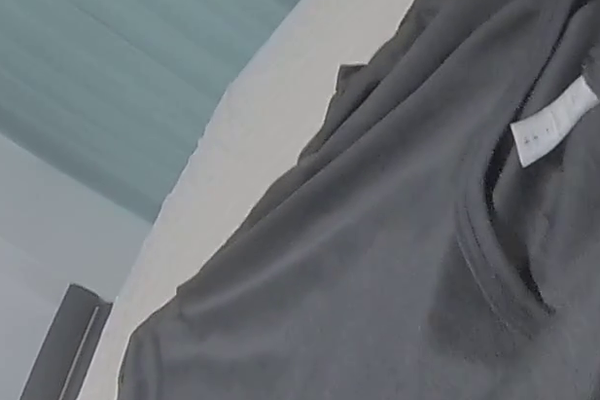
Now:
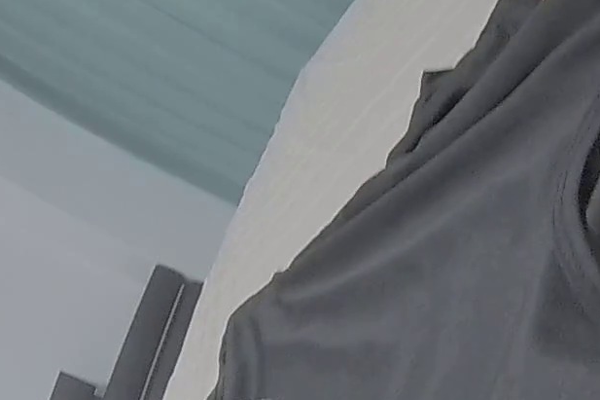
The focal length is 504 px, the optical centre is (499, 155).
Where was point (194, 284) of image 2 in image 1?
[107, 304]
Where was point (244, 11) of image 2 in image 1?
[176, 21]
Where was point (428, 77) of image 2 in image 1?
[345, 71]
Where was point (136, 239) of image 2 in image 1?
[50, 256]
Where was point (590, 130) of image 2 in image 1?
[505, 114]
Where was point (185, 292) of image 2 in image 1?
[98, 313]
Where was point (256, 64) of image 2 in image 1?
[184, 77]
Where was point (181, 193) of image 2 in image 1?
[101, 209]
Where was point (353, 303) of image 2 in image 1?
[251, 312]
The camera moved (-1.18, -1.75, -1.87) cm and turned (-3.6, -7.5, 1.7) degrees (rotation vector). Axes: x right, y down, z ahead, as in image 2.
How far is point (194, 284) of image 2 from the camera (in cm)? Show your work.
Match in image 1: (107, 304)
Lens distortion: too large to triangulate
Depth ≈ 219.4 cm
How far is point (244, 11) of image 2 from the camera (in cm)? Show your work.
Match in image 1: (176, 21)
Lens distortion: too large to triangulate
Depth ≈ 172.3 cm
